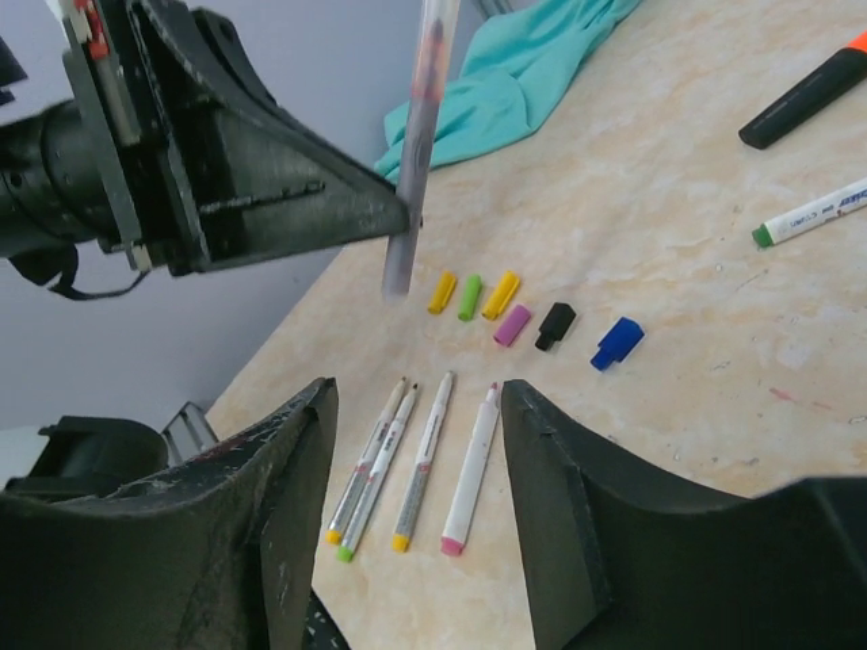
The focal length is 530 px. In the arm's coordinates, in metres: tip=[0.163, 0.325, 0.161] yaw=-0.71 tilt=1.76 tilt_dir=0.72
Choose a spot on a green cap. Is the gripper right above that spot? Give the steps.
Green cap: pixel (474, 283)
Where the gripper would land: (631, 606)
Error right in the picture ≈ -0.040 m
Error up in the picture ≈ 0.262 m
Picture right, in the arm's axes = (cos(yaw), sin(yaw)) = (cos(-0.71), sin(-0.71)) = (0.758, -0.652)
Picture up, in the arm's axes = (-sin(yaw), cos(yaw)) = (0.652, 0.758)
Move = error right * picture right + error up * picture up = -0.040 * (0.758, -0.652) + 0.262 * (0.652, 0.758) = (0.141, 0.225) m
Target = tip + move = (0.163, 0.325) + (0.141, 0.225) = (0.304, 0.550) m
Distance to move = sqrt(0.141^2 + 0.225^2) = 0.266 m
Lined up (within 0.02 m)? 0.266 >= 0.02, so no
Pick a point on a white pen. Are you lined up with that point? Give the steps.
White pen: pixel (426, 452)
Where the gripper would land: (631, 606)
Error right in the picture ≈ -0.096 m
Error up in the picture ≈ 0.121 m
Picture right, in the arm's axes = (cos(yaw), sin(yaw)) = (cos(-0.71), sin(-0.71)) = (0.758, -0.652)
Picture up, in the arm's axes = (-sin(yaw), cos(yaw)) = (0.652, 0.758)
Move = error right * picture right + error up * picture up = -0.096 * (0.758, -0.652) + 0.121 * (0.652, 0.758) = (0.006, 0.154) m
Target = tip + move = (0.163, 0.325) + (0.006, 0.154) = (0.169, 0.479) m
Distance to move = sqrt(0.006^2 + 0.154^2) = 0.154 m
Lined up (within 0.02 m)? 0.154 >= 0.02, so no
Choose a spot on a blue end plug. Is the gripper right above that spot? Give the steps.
Blue end plug: pixel (627, 332)
Where the gripper would land: (631, 606)
Error right in the picture ≈ 0.048 m
Error up in the picture ≈ 0.133 m
Picture right, in the arm's axes = (cos(yaw), sin(yaw)) = (cos(-0.71), sin(-0.71)) = (0.758, -0.652)
Picture up, in the arm's axes = (-sin(yaw), cos(yaw)) = (0.652, 0.758)
Move = error right * picture right + error up * picture up = 0.048 * (0.758, -0.652) + 0.133 * (0.652, 0.758) = (0.123, 0.070) m
Target = tip + move = (0.163, 0.325) + (0.123, 0.070) = (0.286, 0.395) m
Distance to move = sqrt(0.123^2 + 0.070^2) = 0.142 m
Lined up (within 0.02 m)? 0.142 >= 0.02, so no
